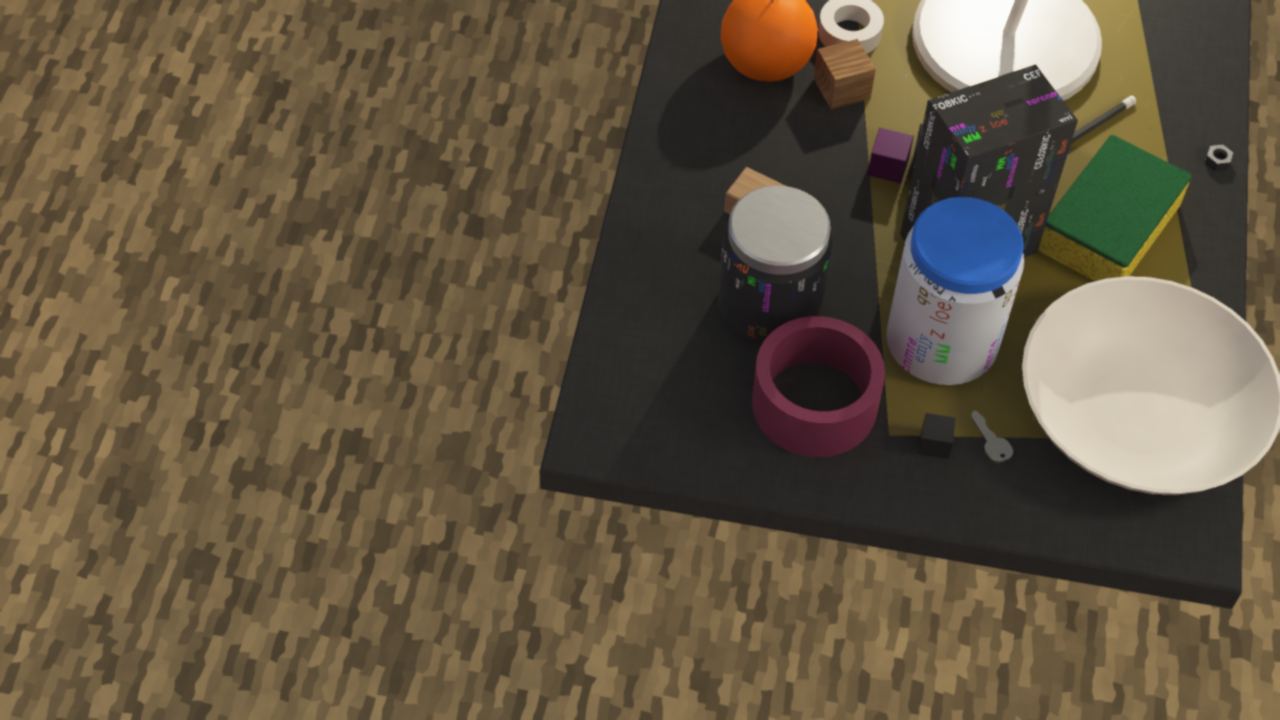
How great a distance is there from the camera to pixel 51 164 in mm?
2621

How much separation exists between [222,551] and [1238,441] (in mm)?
1285

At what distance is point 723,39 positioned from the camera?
162.8 centimetres

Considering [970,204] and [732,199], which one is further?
[732,199]

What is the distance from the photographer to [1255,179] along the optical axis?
2.641 meters

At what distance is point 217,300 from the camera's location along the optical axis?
2.498m

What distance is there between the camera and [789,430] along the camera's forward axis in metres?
1.427

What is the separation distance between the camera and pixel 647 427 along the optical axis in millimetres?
1459

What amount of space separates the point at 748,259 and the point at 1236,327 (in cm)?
38.3

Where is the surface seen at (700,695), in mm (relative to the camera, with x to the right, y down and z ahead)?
(69, 384, 2198)

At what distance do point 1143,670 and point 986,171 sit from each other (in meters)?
0.997

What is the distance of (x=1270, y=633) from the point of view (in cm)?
225.4

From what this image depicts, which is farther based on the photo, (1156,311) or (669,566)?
(669,566)

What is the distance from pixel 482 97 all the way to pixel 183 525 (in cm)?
76.3

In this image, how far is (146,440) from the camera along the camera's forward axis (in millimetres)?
2377

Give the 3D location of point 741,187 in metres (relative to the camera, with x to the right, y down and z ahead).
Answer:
(0.082, -0.140, 1.559)
